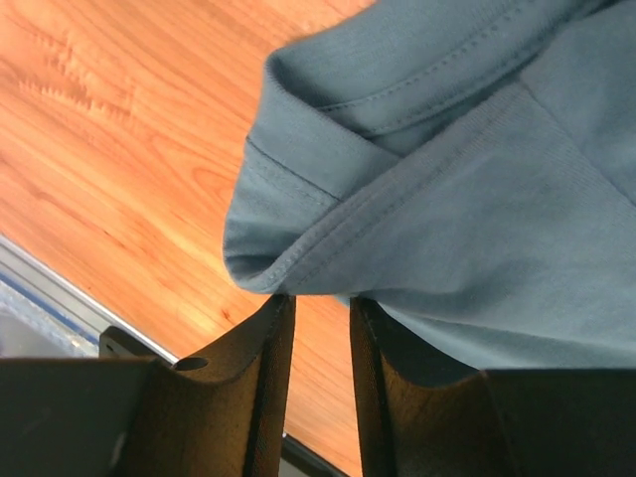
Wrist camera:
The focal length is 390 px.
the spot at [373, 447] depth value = 8.0 cm.
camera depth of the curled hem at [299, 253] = 13.1 cm.
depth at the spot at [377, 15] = 9.0 cm.
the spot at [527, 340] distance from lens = 13.3 cm.
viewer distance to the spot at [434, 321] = 14.3 cm.
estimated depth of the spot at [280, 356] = 10.0 cm.
